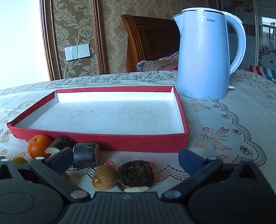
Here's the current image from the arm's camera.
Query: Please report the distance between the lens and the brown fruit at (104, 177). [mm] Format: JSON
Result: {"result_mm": 157}
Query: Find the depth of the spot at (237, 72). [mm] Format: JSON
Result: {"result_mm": 628}
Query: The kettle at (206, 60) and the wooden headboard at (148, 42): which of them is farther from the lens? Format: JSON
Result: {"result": "wooden headboard"}
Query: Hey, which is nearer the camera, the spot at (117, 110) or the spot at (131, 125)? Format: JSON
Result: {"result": "spot at (131, 125)"}
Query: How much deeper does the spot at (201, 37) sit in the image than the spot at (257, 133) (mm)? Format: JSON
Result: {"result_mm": 99}
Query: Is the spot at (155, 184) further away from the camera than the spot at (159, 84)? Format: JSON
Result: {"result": false}
